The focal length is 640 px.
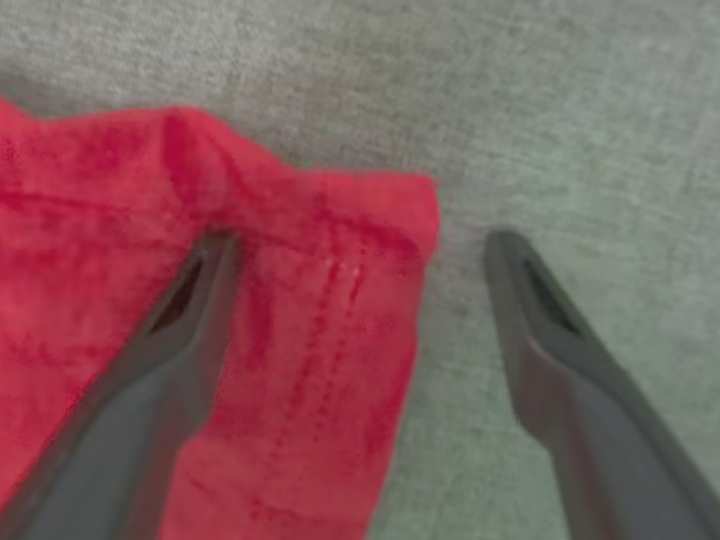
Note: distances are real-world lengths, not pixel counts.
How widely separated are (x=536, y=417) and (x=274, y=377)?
0.04 meters

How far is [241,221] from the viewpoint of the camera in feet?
0.31

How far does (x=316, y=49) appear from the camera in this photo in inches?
3.55

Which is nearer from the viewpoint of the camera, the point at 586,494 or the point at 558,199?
the point at 586,494

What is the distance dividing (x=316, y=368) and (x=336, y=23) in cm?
5.3

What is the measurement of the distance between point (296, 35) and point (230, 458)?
6.8 cm

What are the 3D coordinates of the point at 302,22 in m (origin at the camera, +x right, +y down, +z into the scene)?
(-0.009, -0.036, 0.089)

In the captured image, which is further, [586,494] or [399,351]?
[399,351]

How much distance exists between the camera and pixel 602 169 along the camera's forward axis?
0.10m

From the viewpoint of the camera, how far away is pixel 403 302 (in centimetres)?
9.9

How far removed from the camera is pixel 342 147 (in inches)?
3.71

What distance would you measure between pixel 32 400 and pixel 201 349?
36mm

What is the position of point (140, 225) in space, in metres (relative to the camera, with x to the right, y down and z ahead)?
(-0.033, -0.007, 0.094)

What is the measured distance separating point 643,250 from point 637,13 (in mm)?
38

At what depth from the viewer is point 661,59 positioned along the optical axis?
97 mm

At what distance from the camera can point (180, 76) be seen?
0.09m

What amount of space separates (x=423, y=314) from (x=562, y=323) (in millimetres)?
23

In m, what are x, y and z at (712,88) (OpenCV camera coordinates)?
(0.057, -0.029, 0.099)

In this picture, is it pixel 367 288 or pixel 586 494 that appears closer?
pixel 586 494

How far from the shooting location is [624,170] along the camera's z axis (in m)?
0.10

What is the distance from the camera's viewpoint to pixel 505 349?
0.302ft
